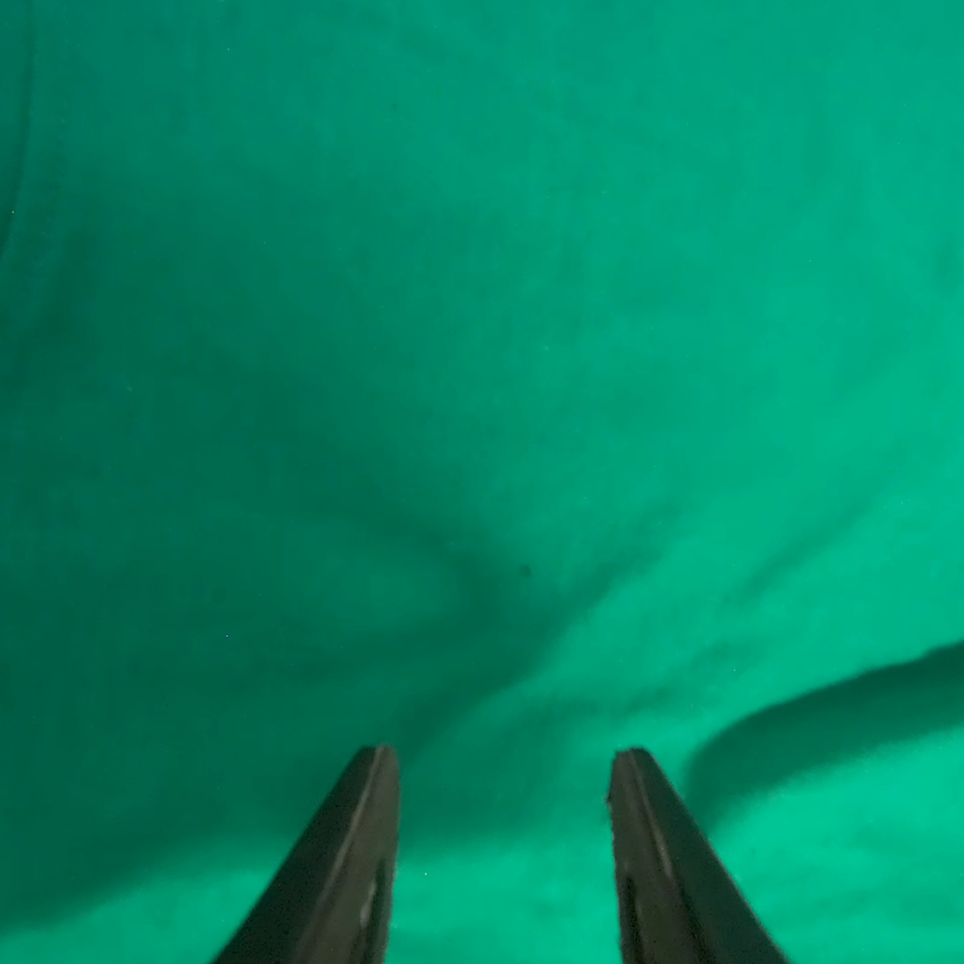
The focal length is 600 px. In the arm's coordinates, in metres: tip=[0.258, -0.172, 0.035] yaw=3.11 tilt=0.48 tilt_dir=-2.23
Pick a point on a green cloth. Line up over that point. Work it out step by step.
Green cloth: at (512, 346)
Going straight down, the gripper lands at: (477, 710)
Error right in the image ≈ 0.007 m
Error up in the image ≈ 0.065 m
Image right, in the arm's axes = (cos(yaw), sin(yaw)) = (cos(3.11), sin(3.11)) = (-1.000, 0.032)
Image up, in the arm's axes = (-sin(yaw), cos(yaw)) = (-0.032, -1.000)
Move = error right × image right + error up × image up = 0.007 × (-1.000, 0.032) + 0.065 × (-0.032, -1.000) = (-0.009, -0.065) m
Target = tip + move = (0.258, -0.172) + (-0.009, -0.065) = (0.249, -0.237) m
Length of the move = √((-0.009)² + (-0.065)²) = 0.066 m
Lined up before the move (within 0.02 m)? 0.066 ≥ 0.02, so no
